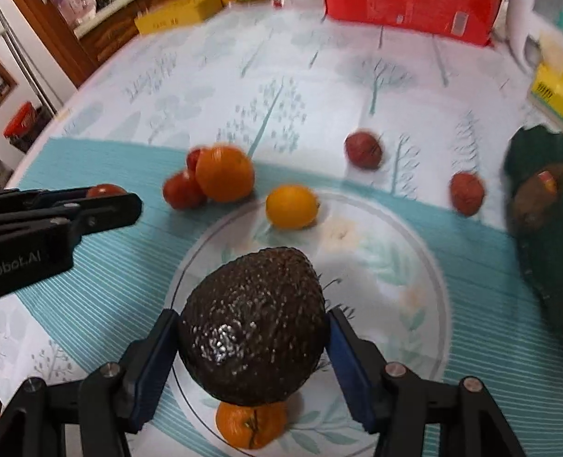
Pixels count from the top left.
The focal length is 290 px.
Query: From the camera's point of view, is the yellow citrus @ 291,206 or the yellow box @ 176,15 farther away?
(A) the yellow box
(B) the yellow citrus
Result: (A)
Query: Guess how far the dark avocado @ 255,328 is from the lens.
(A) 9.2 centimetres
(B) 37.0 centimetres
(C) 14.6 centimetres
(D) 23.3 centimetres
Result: (A)
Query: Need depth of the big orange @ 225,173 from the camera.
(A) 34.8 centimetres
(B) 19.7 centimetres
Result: (B)
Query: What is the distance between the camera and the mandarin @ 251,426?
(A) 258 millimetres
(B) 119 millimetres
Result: (B)
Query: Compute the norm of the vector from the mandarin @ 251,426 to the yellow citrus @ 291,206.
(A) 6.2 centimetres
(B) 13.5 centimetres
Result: (B)
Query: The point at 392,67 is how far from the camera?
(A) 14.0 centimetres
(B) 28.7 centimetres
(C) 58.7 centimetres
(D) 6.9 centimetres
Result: (B)
